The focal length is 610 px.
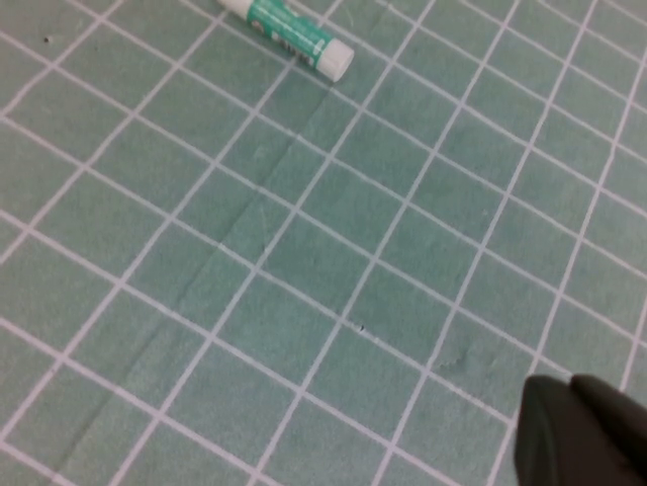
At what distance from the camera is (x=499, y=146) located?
0.374 m

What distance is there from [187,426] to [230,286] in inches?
2.68

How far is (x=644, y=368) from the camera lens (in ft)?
1.102

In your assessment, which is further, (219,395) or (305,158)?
(305,158)

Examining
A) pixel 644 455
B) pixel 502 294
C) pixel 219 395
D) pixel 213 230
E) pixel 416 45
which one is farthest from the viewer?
pixel 416 45

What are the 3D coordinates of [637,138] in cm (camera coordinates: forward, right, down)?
(40.5, 21.1, -7.4)

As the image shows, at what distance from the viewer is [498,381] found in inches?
12.28

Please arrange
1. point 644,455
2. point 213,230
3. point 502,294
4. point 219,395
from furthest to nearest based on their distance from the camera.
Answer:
1. point 502,294
2. point 213,230
3. point 219,395
4. point 644,455

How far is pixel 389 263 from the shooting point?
323mm

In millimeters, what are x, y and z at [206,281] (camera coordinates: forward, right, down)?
(296, -53, 15)

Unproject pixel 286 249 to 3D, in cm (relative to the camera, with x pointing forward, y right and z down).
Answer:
(31.2, -1.5, -0.1)

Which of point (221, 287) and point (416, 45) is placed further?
point (416, 45)

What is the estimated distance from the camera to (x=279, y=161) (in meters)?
0.332

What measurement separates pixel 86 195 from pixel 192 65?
0.323 ft

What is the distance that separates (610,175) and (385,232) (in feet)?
0.528

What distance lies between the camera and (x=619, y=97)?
41.6 centimetres

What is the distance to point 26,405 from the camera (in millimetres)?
258

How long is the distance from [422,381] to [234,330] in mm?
96

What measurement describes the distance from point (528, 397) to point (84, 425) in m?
0.208

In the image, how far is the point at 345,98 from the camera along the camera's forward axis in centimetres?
35.9

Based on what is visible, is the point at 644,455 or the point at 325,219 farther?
the point at 325,219

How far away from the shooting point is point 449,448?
0.293 metres

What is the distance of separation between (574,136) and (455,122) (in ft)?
0.271
